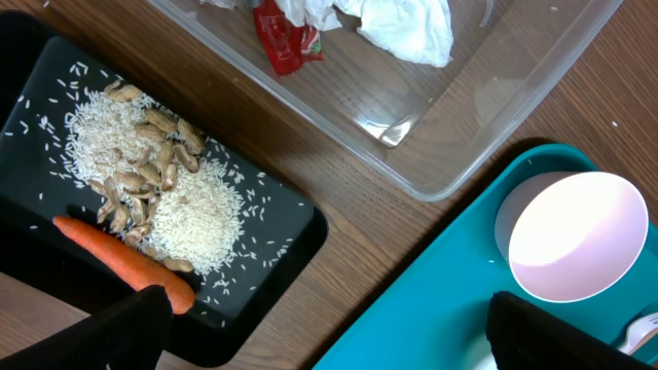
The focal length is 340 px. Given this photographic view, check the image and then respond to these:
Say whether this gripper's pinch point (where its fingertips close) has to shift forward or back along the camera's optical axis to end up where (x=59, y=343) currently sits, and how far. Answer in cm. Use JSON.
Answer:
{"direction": "back", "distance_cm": 3.5}

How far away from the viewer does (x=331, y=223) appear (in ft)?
1.025

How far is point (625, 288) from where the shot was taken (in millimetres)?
356

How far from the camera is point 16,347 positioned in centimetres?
32.7

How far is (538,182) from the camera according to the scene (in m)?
0.286

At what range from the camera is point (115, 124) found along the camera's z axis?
26.2cm

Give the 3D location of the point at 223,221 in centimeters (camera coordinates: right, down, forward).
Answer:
(-9.4, 3.2, 29.6)

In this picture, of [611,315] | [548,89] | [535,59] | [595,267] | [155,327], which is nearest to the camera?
[155,327]

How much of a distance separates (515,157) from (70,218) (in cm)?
38.8

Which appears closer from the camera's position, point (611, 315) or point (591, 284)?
point (591, 284)

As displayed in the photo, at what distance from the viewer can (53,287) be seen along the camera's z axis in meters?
0.271

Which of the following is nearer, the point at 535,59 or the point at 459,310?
the point at 535,59

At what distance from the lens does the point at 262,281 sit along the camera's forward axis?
322 millimetres

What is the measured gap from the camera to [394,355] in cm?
36.0

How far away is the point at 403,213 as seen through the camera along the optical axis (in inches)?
12.42

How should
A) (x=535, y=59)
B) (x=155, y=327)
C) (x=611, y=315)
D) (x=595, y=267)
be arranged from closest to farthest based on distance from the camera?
1. (x=155, y=327)
2. (x=535, y=59)
3. (x=595, y=267)
4. (x=611, y=315)

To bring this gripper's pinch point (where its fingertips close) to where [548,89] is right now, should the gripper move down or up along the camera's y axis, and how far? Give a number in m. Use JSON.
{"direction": "up", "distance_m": 0.088}

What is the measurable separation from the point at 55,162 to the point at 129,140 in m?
0.070

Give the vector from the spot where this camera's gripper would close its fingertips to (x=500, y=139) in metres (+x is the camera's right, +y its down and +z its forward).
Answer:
(0.101, -0.061, 0.101)

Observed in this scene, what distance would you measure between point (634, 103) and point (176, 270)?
1.460 feet

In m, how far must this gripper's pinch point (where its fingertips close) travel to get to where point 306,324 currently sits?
0.273

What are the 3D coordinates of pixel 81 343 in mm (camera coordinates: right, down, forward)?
(-47, 30, 63)

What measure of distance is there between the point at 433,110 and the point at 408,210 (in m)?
0.093

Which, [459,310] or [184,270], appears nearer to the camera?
[184,270]

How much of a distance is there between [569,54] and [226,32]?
0.227m

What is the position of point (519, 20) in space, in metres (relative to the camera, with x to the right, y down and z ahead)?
(0.155, -0.136, 0.271)

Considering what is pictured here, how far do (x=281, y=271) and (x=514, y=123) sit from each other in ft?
0.746
